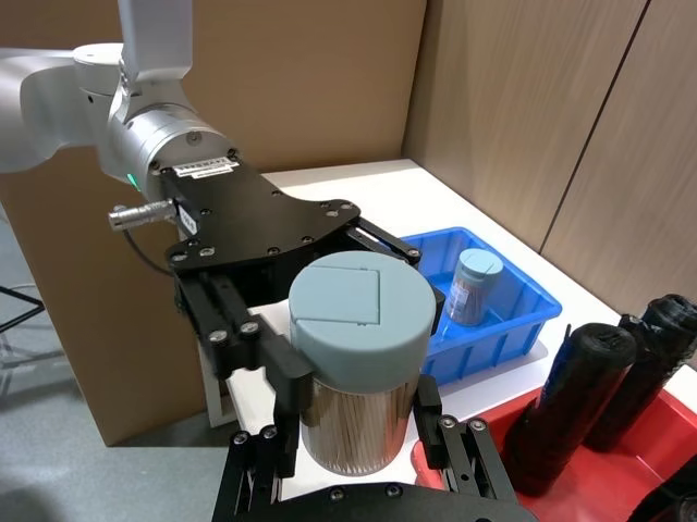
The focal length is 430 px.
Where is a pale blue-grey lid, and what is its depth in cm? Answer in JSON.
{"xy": [362, 307], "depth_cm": 12.9}
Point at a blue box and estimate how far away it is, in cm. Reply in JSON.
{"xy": [518, 305], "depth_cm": 49.6}
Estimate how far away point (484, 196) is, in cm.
74.7
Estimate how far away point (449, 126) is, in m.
0.789
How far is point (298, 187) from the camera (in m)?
0.760
